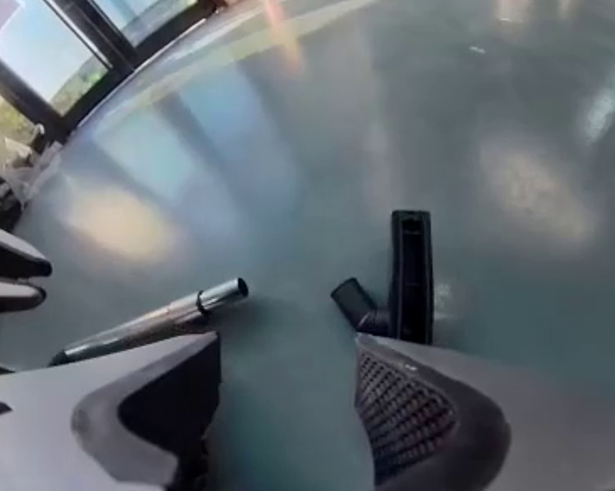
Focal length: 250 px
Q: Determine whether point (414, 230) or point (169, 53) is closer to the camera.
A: point (414, 230)
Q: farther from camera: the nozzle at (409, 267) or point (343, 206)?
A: point (343, 206)
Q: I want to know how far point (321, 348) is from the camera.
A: 321 millimeters
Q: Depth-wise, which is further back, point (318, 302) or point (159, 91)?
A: point (159, 91)
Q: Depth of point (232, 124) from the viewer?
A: 594 millimeters
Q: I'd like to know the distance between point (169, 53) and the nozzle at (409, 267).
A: 1927 millimeters
